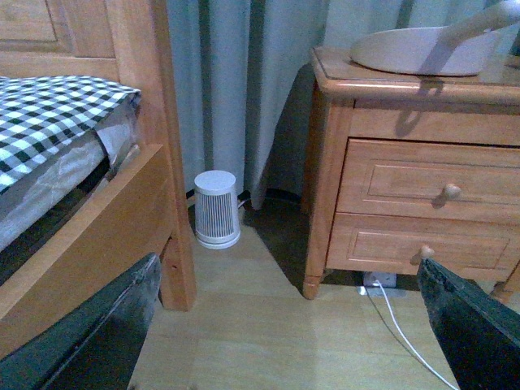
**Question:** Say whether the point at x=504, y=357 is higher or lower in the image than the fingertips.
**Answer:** The point at x=504, y=357 is lower in the image.

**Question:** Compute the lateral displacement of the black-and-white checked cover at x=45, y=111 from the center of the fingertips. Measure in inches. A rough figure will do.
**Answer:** Should be 8 inches left.

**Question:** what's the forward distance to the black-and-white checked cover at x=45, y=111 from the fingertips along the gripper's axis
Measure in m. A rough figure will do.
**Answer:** Looks like 0.23 meters.

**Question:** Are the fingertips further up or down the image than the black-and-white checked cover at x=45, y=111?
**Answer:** In the image, the fingertips appear further down.

